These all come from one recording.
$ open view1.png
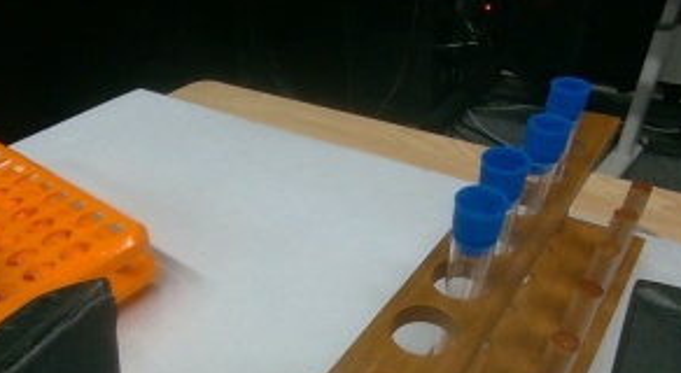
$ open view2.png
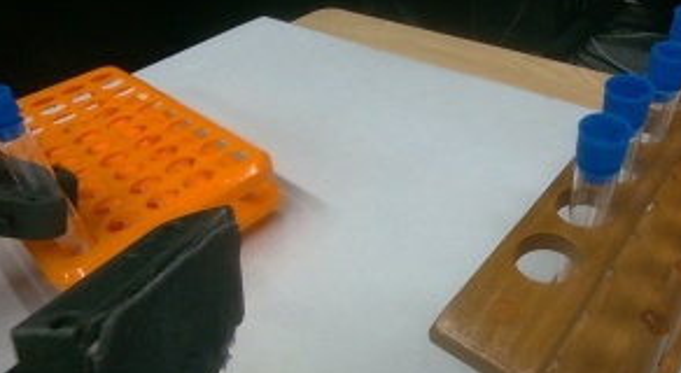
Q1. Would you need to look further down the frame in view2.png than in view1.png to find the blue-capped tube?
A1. no

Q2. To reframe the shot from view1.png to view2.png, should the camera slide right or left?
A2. left

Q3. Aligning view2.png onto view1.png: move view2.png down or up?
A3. down

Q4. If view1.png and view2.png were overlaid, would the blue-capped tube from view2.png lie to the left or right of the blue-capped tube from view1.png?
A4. right

